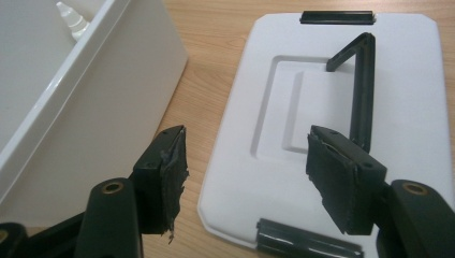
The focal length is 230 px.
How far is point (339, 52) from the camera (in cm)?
20.1
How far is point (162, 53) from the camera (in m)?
0.238
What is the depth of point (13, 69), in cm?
25.4
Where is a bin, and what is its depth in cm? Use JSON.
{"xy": [123, 91], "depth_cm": 19.9}
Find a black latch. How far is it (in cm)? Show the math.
Pixel: (337, 17)
Endpoints: (301, 17), (373, 17)
Size in the image = 373 - 301 = 72 px
Physical size ~ 6.8 cm
Distance from the camera = focal length * physical size / size in the image = 230 * 6.8 / 72 = 21.7 cm
